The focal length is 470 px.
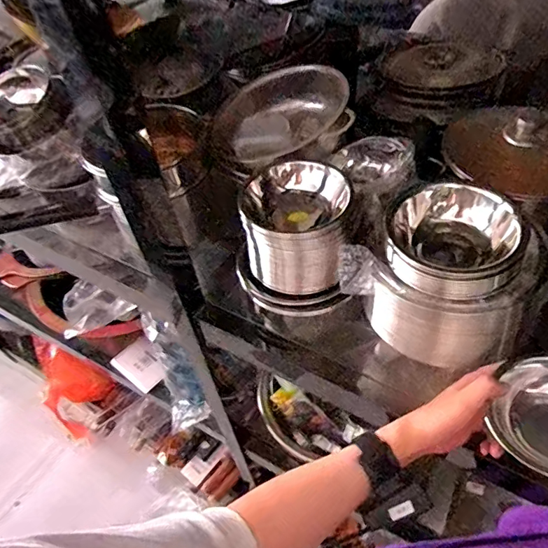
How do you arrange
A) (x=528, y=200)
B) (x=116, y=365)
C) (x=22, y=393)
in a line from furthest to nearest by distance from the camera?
(x=22, y=393)
(x=116, y=365)
(x=528, y=200)

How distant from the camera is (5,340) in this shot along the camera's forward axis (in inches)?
72.78

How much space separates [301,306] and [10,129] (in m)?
0.487

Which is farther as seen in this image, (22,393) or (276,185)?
(22,393)

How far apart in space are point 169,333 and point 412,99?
0.625 metres

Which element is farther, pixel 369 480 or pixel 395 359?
pixel 395 359

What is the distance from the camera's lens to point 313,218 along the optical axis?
56.2 cm

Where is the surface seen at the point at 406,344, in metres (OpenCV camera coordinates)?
(0.166, 0.088, 0.569)

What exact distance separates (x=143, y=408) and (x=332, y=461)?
111.5 cm

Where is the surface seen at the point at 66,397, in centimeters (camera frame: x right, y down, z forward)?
(-69.2, 41.6, 159.4)

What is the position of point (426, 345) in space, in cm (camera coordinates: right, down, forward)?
(18.6, 8.7, 55.4)

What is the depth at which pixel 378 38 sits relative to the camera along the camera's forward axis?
1024 millimetres

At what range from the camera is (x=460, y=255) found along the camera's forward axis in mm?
491

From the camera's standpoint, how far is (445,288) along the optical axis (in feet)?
1.516

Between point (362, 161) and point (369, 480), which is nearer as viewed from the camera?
point (369, 480)

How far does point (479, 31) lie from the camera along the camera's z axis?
0.760 m

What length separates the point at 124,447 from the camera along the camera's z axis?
1.458 meters

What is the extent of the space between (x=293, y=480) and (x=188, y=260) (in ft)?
1.141

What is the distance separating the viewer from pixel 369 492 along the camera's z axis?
0.450m

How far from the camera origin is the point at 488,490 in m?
0.830

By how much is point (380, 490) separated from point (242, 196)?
1.191 ft

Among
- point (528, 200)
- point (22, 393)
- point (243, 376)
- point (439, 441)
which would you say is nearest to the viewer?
point (439, 441)

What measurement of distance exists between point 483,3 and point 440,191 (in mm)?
442
